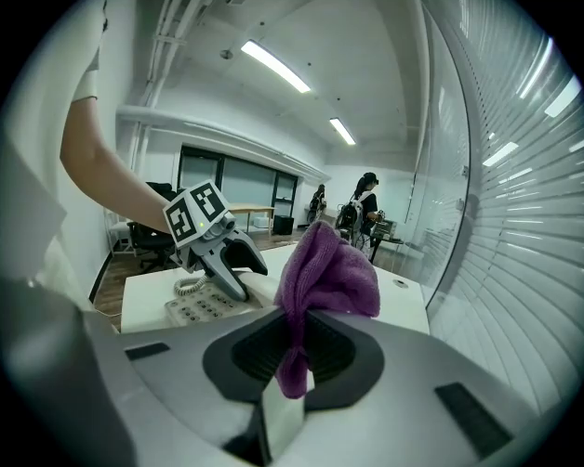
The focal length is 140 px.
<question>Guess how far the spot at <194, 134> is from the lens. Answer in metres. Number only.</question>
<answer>1.89</answer>
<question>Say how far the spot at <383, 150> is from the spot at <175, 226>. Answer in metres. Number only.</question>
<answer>5.03</answer>
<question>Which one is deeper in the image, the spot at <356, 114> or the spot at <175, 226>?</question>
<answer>spot at <356, 114></answer>
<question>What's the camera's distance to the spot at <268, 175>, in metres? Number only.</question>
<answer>3.75</answer>
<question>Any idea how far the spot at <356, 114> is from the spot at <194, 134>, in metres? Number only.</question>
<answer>3.55</answer>
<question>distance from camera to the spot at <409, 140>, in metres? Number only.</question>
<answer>2.81</answer>
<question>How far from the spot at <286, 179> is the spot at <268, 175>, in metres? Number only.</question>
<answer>0.75</answer>
